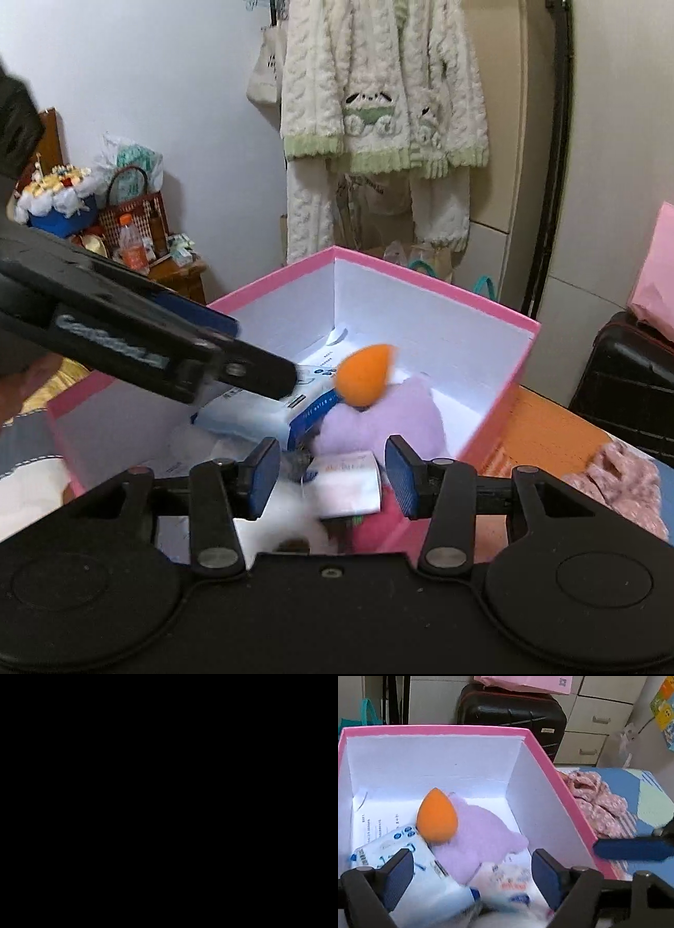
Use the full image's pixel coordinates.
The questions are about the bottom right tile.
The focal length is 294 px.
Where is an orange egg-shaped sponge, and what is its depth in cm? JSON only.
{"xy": [436, 819], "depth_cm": 27.7}
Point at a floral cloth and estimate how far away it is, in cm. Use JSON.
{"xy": [595, 799], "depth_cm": 38.6}
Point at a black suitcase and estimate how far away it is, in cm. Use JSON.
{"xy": [511, 711], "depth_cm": 89.8}
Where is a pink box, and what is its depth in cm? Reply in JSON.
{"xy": [427, 728], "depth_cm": 29.9}
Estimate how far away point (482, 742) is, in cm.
32.2
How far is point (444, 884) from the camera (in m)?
0.217
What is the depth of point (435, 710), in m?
1.089
